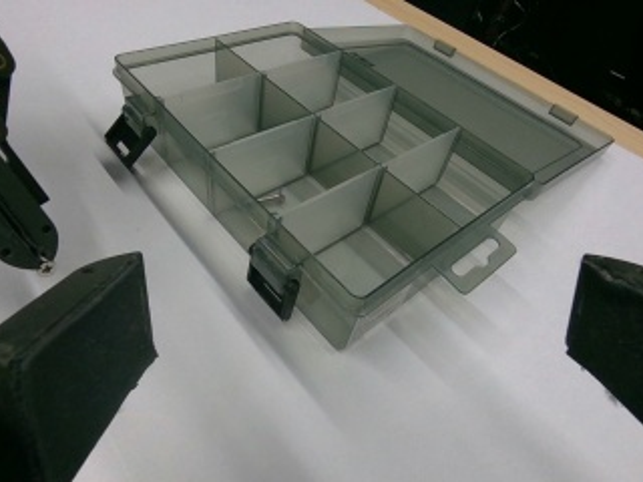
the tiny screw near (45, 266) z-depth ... 0.159 m
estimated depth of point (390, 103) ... 0.264 m
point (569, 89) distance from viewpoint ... 1.735 m
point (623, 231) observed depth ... 0.265 m
